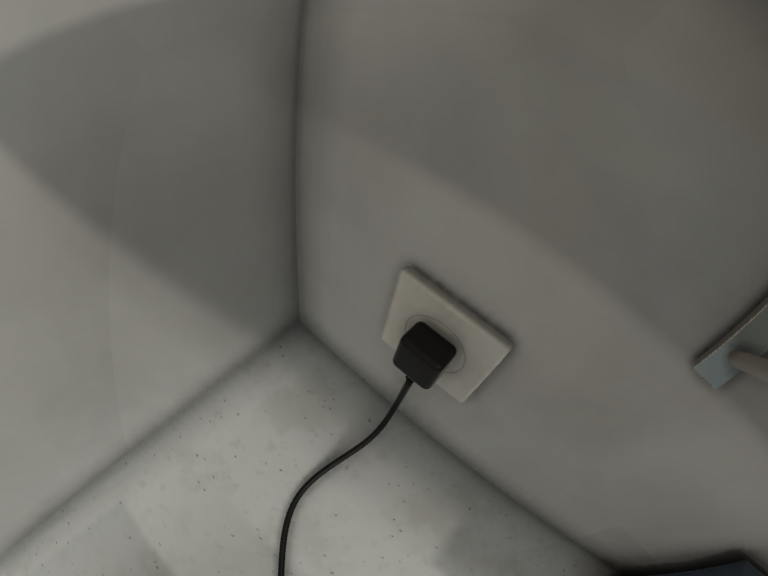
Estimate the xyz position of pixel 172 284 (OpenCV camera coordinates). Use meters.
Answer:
(-0.149, -0.002, 0.217)

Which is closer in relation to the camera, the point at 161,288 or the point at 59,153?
the point at 59,153

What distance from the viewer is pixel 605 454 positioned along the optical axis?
18.7cm

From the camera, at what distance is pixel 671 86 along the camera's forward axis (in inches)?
3.05

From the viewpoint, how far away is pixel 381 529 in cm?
27.2

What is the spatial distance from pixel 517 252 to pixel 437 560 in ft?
0.95

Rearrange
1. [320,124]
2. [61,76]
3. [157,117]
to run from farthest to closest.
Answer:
[320,124] > [157,117] > [61,76]

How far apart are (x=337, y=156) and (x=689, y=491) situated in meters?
0.33

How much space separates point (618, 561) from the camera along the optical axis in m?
0.24

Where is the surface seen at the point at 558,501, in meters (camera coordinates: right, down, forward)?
(0.160, 0.196, 0.252)

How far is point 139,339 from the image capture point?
0.21 metres

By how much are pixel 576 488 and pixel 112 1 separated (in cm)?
42.4

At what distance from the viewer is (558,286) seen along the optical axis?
157 mm

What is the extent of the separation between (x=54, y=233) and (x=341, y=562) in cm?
32.9

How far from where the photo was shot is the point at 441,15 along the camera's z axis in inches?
4.66

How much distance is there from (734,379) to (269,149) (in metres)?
0.30

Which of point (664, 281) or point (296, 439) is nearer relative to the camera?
point (664, 281)

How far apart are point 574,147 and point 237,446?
35.5cm

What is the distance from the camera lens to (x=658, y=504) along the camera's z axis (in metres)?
0.17

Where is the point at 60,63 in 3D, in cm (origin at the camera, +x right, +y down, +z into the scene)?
(-13.7, -9.5, 8.0)

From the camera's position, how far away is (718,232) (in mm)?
89

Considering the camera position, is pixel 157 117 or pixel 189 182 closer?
pixel 157 117

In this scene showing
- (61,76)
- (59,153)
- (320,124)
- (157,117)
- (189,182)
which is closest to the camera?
(61,76)
